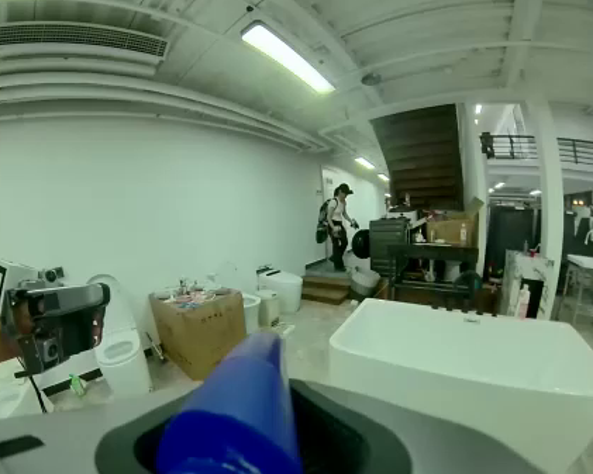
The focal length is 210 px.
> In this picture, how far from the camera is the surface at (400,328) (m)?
1.374
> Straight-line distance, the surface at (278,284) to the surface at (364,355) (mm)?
1908
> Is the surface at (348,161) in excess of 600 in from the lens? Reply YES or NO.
NO.
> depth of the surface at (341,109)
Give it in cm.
316.4
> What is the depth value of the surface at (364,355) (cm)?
87.5
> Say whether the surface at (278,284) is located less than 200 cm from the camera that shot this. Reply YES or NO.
NO.
